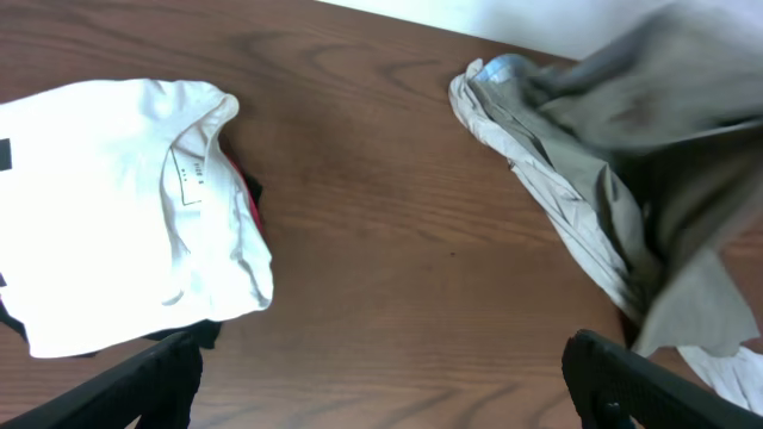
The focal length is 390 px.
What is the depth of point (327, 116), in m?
0.516
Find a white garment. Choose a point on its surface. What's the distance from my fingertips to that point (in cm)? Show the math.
Where the fingertips would meet: pixel (379, 351), depth ≈ 9.5 cm
White garment: pixel (136, 255), depth ≈ 28.4 cm
Forward = object depth − fingertip depth = 28.4 − 9.5 = 18.9 cm
Right of the fingertips ≈ -18.2 cm
Down from the fingertips ≈ -0.3 cm
Distance = √(forward² + right² + down²) = √(18.9² + (-18.2)² + (-0.3)²) = 26.2 cm
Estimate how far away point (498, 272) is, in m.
0.521
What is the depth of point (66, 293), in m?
0.263
